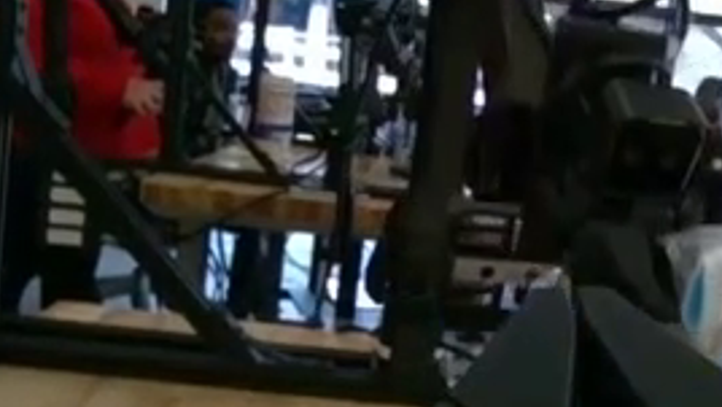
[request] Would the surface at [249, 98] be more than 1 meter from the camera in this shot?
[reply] Yep
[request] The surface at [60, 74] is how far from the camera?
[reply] Approx. 1.913 meters
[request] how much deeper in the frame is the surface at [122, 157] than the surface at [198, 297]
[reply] Approx. 1.218 meters
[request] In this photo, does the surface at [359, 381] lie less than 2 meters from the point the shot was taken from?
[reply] Yep
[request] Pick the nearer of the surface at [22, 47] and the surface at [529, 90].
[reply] The surface at [529, 90]
